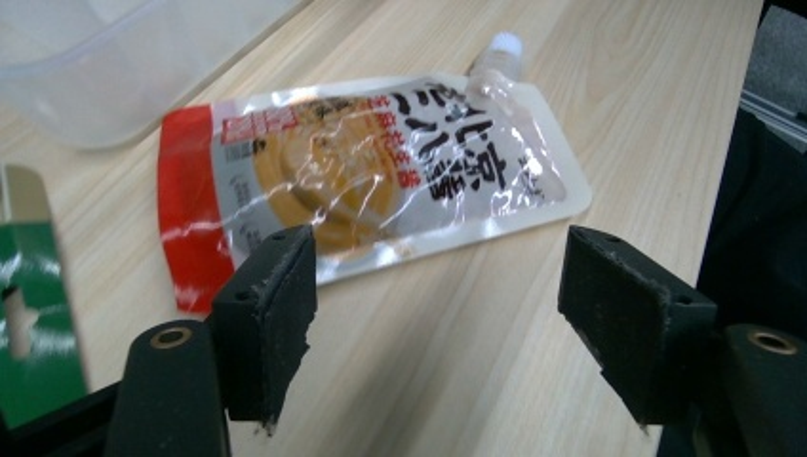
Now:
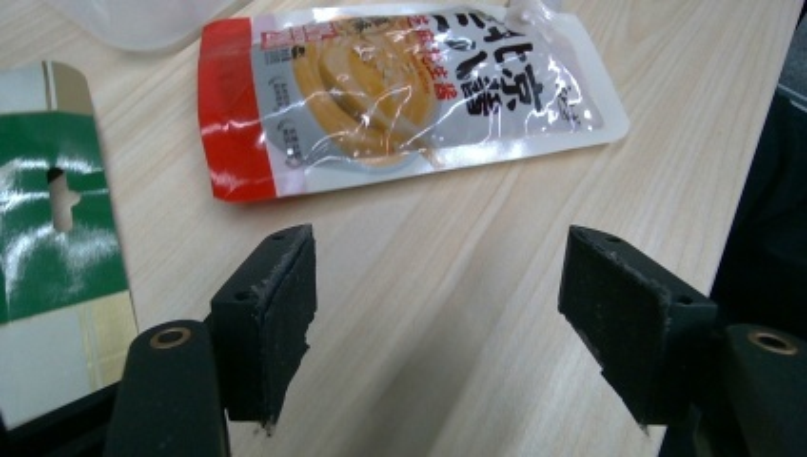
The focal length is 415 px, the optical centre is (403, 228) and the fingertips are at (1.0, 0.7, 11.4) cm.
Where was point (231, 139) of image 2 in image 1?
[192, 246]
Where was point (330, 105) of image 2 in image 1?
[292, 202]
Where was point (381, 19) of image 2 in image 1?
[342, 103]
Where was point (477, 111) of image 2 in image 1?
[441, 195]
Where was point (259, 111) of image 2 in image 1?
[221, 214]
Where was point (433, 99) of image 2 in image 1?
[396, 188]
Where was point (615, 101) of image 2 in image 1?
[577, 171]
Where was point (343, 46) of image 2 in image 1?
[304, 137]
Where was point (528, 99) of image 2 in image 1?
[491, 177]
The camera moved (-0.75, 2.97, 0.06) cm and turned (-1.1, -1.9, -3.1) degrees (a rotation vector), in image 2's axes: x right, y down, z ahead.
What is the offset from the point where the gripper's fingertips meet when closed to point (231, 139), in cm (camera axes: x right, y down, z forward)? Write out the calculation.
Same point in image 1: (192, 246)
Lens distortion: small
With the camera's turn undone = (192, 246) rotated by (1.1, 1.9, 3.1) degrees = (209, 227)
Parallax in y = 227 − 139 = 88 px
Pixels from centre = 227 − 228 = -1 px
Depth = (focal length × move down − pixels from centre × move ahead) ÷ parallax = (415 × 2.97 − (-1) × 0.06) ÷ 88 = (1232.55 − (-0.06)) ÷ 88 = 1232.61 ÷ 88 = 14.0 cm
Right of the camera = (x − centre x) × depth ÷ focal length = (231 − 403) × 14.0 ÷ 415 = -5.8 cm
Down from the camera = (y − centre y) × depth ÷ focal length = (139 − 228) × 14.0 ÷ 415 = -3.0 cm
Offset = (right, down, depth) − fingertips = (-5.8, -3.0, 14.0) − (1.0, 0.7, 11.4) = (-6.8, -3.7, 2.6) cm
Is that point where the fingertips would close? no
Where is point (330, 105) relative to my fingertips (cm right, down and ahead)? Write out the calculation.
Same point in image 1: (292, 202)
Lens distortion: small
With the camera's turn undone = (292, 202) rotated by (1.1, 1.9, 3.1) degrees = (308, 189)
Parallax in y = 189 − 105 = 84 px
Pixels from centre = 189 − 228 = -39 px
Depth = (focal length × move down − pixels from centre × move ahead) ÷ parallax = (415 × 2.97 − (-39) × 0.06) ÷ 84 = (1232.55 − (-2.34)) ÷ 84 = 1234.89 ÷ 84 = 14.7 cm
Right of the camera = (x − centre x) × depth ÷ focal length = (330 − 403) × 14.7 ÷ 415 = -2.6 cm
Down from the camera = (y − centre y) × depth ÷ focal length = (105 − 228) × 14.7 ÷ 415 = -4.4 cm
Offset = (right, down, depth) − fingertips = (-2.6, -4.4, 14.7) − (1.0, 0.7, 11.4) = (-3.6, -5.1, 3.3) cm
Is that point where the fingertips would close? no
